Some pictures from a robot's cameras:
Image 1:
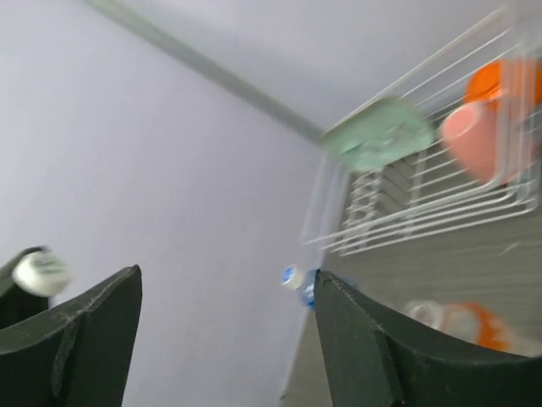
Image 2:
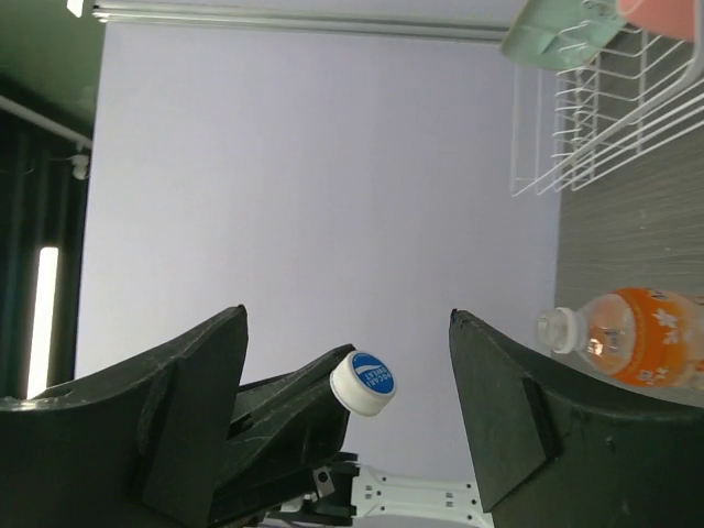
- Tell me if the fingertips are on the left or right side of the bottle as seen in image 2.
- left
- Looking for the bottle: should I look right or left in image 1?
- right
